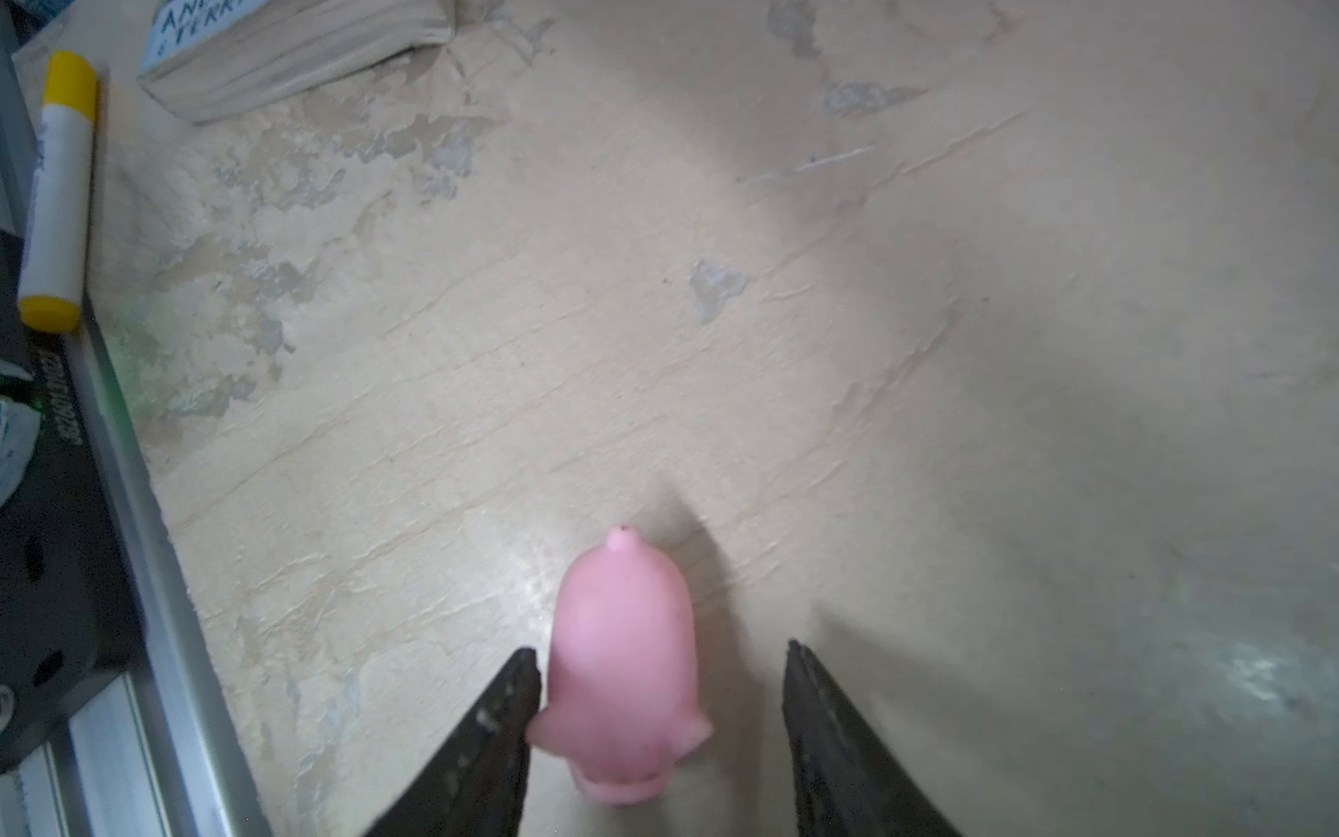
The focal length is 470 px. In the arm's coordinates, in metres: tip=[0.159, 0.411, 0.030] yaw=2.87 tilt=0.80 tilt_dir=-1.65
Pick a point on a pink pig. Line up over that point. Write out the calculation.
Pink pig: pixel (624, 668)
Going straight down, the gripper lands at: (657, 681)
Gap right in the image: about -0.006 m
Gap up in the image: about 0.003 m
Image right, in the arm's axes = (cos(yaw), sin(yaw)) = (cos(2.87), sin(2.87)) = (-0.963, 0.268)
Image up, in the arm's axes = (-sin(yaw), cos(yaw)) = (-0.268, -0.963)
Move = gap right * image right + gap up * image up = -0.006 * (-0.963, 0.268) + 0.003 * (-0.268, -0.963) = (0.005, -0.004) m
Target = tip + move = (0.159, 0.411) + (0.005, -0.004) = (0.164, 0.407) m
Distance to move = sqrt(0.005^2 + (-0.004)^2) = 0.006 m
Lined up before the move (within 0.02 m)? 0.006 < 0.02, so yes
